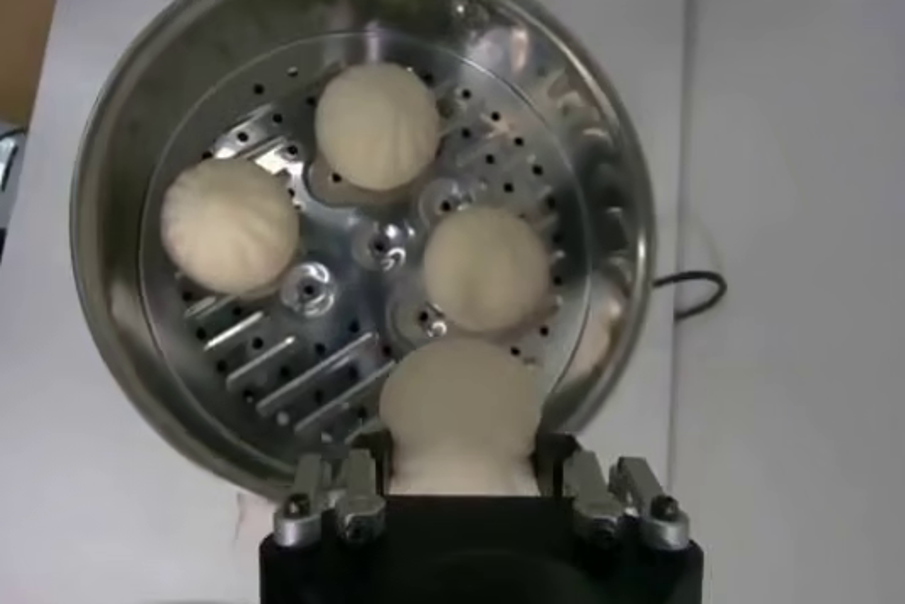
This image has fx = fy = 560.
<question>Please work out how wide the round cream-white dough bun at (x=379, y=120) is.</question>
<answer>The round cream-white dough bun at (x=379, y=120): about 0.073 m.</answer>
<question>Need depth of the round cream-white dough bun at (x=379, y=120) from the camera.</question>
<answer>About 0.316 m.</answer>
